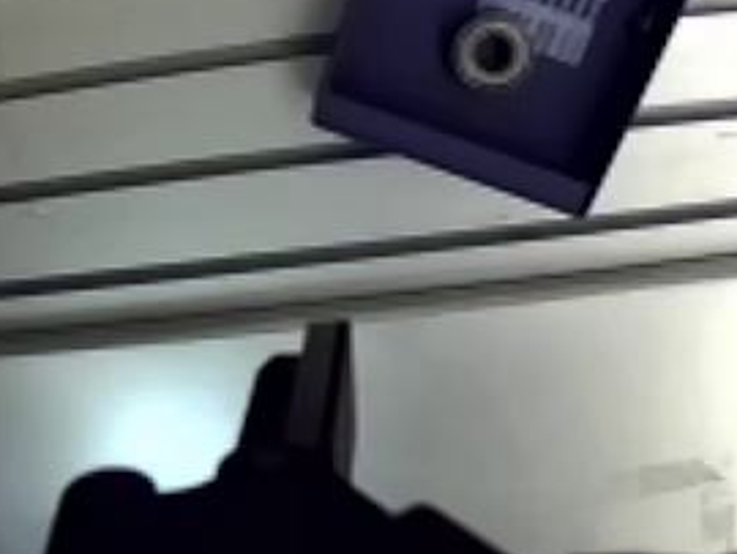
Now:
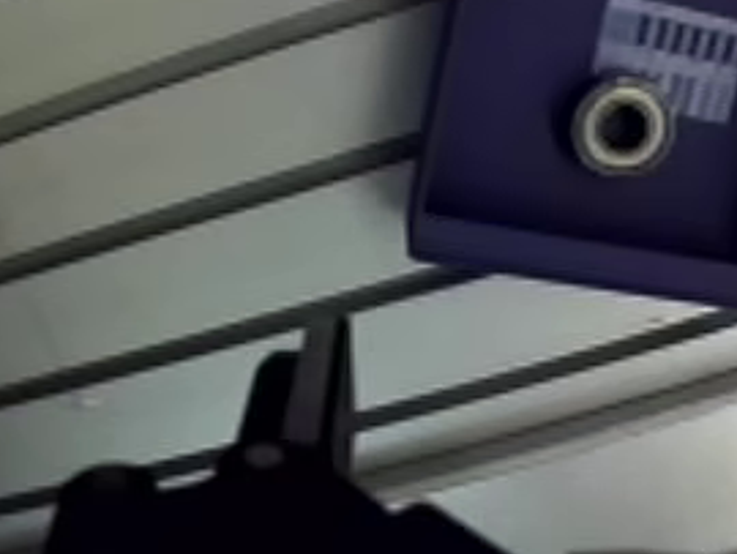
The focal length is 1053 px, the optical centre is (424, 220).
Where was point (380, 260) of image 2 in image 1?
[291, 128]
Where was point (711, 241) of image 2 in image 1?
[554, 156]
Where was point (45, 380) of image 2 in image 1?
[6, 191]
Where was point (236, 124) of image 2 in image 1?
[197, 3]
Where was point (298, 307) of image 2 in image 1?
[221, 157]
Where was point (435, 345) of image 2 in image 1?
[322, 207]
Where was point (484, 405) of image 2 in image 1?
[354, 265]
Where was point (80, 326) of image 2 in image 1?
[45, 147]
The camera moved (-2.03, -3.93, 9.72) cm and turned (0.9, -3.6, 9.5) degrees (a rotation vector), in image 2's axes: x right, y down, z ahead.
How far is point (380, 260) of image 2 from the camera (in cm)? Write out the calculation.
Same point in image 1: (291, 128)
Lens distortion: small
Without the rotation = (291, 128) rotated by (-0.9, 3.6, -9.5) degrees = (346, 163)
Shift in y = 163 − 260 = -97 px
Pixels from centre = 163 − 220 = -57 px
Depth = (focal length × move down − pixels from centre × move ahead) ÷ shift = (1053 × (-3.93) − (-57) × 9.72) ÷ (-97) = (-4138.29 − (-554.04)) ÷ (-97) = -3584.25 ÷ (-97) = 37.0 cm
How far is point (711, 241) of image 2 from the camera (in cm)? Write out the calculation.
Same point in image 1: (554, 156)
Lens distortion: too large to triangulate
Depth ≈ 36.0 cm
